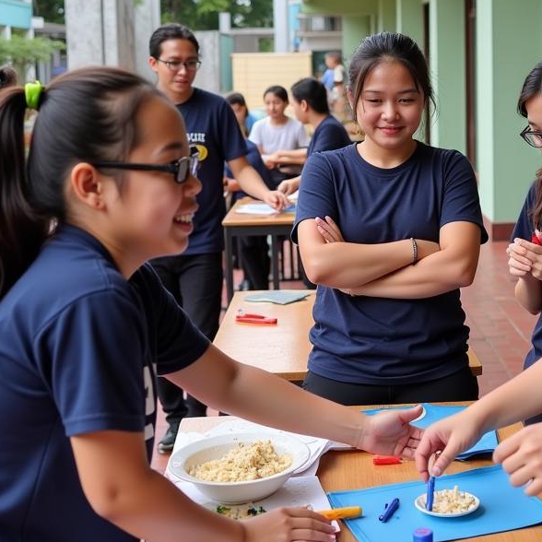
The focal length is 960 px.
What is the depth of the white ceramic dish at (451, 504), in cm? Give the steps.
Edges: (416, 509), (478, 497)
True span ≈ 10.8 cm
Span in pixels = √((478 − 416)² + (509 − 497)²) = 63 px
Depth = focal length × true span / span in pixels = 960 × 10.8 / 63 = 164.6 cm
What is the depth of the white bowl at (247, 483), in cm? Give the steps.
Edges: (166, 470), (311, 460)
True span ≈ 27.3 cm
Span in pixels = √((311 − 166)² + (470 − 460)²) = 145 px
Depth = focal length × true span / span in pixels = 960 × 27.3 / 145 = 180.7 cm
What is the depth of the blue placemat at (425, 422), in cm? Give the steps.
Edges: (364, 410), (497, 446)
True span ≈ 29.4 cm
Span in pixels = √((497 − 364)² + (446 − 410)²) = 138 px
Depth = focal length × true span / span in pixels = 960 × 29.4 / 138 = 204.5 cm
